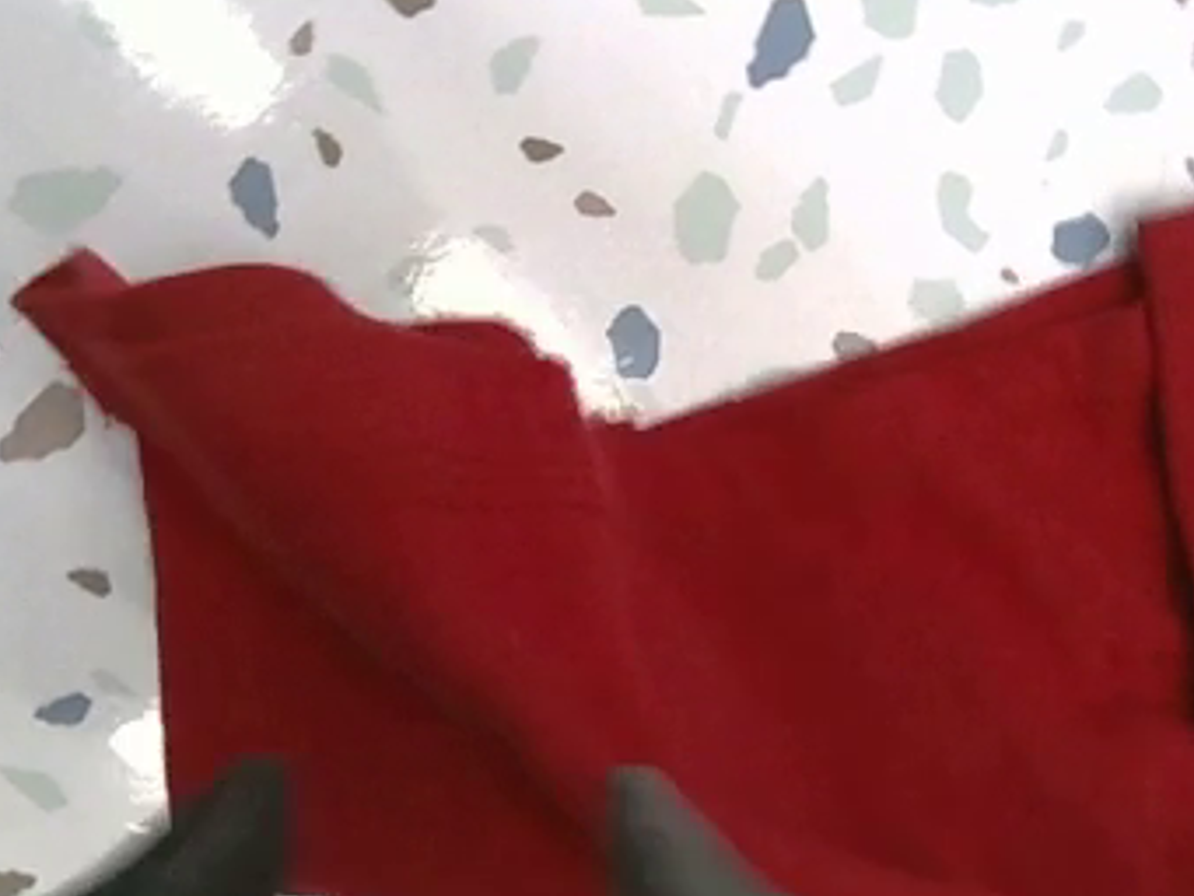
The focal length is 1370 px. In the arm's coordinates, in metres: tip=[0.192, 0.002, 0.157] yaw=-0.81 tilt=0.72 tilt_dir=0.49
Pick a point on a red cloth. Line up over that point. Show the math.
Red cloth: at (1010, 624)
Going straight down, the gripper lands at: (315, 584)
Offset right in the image ≈ 0.169 m
Offset up in the image ≈ -0.017 m
Image right, in the arm's axes = (cos(yaw), sin(yaw)) = (cos(-0.81), sin(-0.81)) = (0.689, -0.724)
Image up, in the arm's axes = (-sin(yaw), cos(yaw)) = (0.724, 0.689)
Move = offset right × image right + offset up × image up = 0.169 × (0.689, -0.724) + (-0.017) × (0.724, 0.689) = (0.104, -0.134) m
New position = tip + move = (0.192, 0.002) + (0.104, -0.134) = (0.296, -0.132) m
Distance to move = √(0.104² + (-0.134)²) = 0.170 m
Lined up before moving (within 0.02 m)? 0.170 ≥ 0.02, so no
